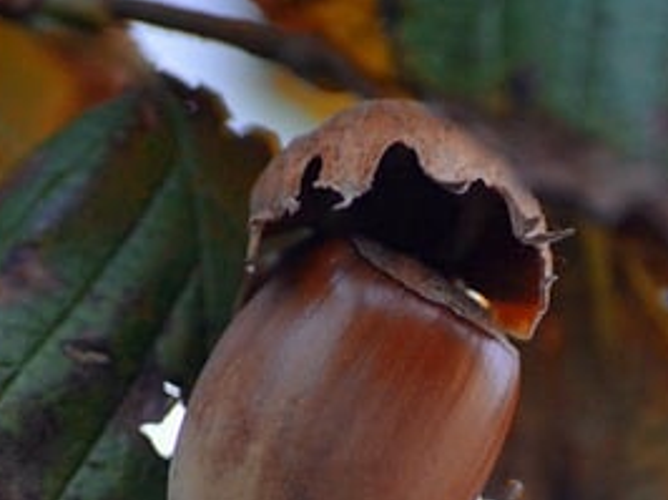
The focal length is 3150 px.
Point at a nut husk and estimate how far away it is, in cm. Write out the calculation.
Location: (413, 204)
Edge pixels: (277, 157), (551, 260)
Size in pixels = sqrt((551 - 277)^2 + (260 - 157)^2) = 293 px
Physical size: about 1.4 cm
Distance from the camera = focal length * physical size / size in pixels = 3150 * 1.4 / 293 = 15.1 cm
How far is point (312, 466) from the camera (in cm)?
14.9
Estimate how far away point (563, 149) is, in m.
0.131
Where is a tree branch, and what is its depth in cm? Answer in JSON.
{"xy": [146, 11], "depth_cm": 16.7}
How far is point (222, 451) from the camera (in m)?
0.149
